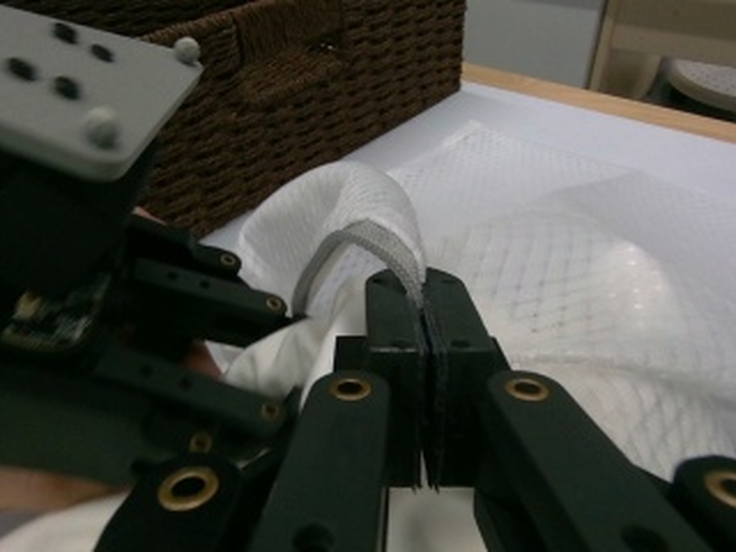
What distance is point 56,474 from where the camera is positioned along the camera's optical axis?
124 mm

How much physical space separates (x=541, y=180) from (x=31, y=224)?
305 millimetres

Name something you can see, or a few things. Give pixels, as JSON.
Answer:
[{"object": "mesh bag", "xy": [592, 286]}]

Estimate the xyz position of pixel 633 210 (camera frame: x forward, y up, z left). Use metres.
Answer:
(0.304, 0.040, -0.162)

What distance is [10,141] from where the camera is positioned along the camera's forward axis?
3.38 inches

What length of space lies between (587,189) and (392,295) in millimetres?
267

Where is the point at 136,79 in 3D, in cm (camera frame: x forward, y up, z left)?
(10.8, 4.3, 5.0)

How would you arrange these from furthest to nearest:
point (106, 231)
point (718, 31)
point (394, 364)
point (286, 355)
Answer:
1. point (718, 31)
2. point (286, 355)
3. point (106, 231)
4. point (394, 364)

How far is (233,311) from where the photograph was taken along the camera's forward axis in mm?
157

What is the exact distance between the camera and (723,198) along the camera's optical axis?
1.003ft

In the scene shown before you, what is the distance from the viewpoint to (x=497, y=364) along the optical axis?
0.081m

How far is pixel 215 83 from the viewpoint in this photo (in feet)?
0.903

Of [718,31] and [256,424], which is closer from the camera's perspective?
[256,424]

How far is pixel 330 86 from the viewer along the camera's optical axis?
0.335m

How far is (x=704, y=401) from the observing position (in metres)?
0.178

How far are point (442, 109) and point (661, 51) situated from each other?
112.2 cm

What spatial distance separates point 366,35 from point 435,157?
96 mm

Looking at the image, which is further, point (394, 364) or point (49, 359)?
point (49, 359)
